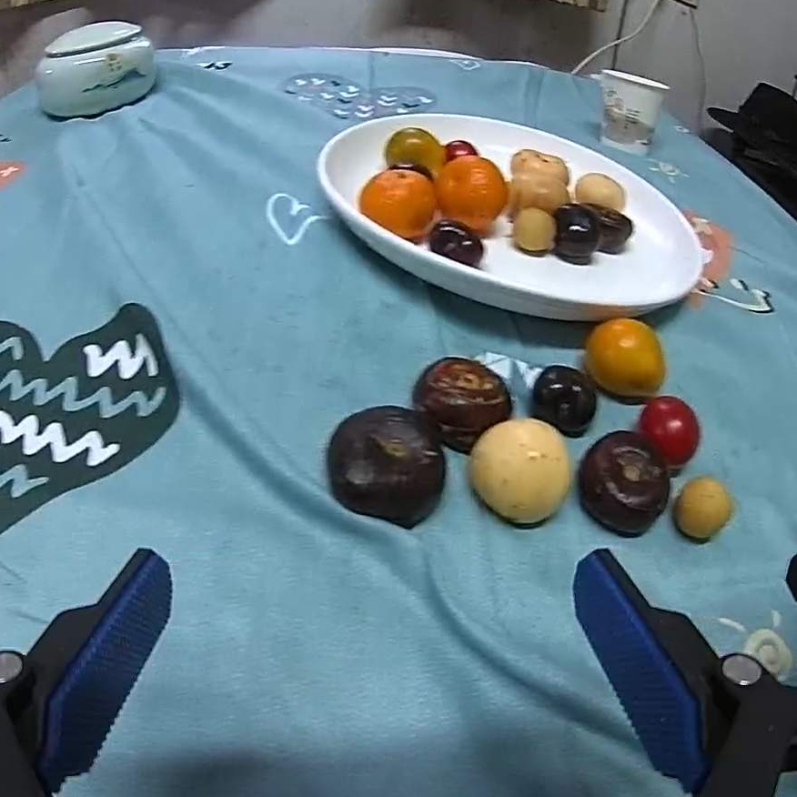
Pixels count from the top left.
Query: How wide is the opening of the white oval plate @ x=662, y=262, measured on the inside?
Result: 24 centimetres
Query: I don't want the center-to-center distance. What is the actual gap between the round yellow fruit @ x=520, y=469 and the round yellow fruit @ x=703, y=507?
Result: 5 centimetres
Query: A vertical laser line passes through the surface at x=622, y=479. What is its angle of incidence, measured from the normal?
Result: 8 degrees
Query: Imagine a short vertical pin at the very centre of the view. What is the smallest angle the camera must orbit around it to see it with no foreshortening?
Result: 47 degrees
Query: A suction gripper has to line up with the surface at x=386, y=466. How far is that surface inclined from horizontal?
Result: 7 degrees
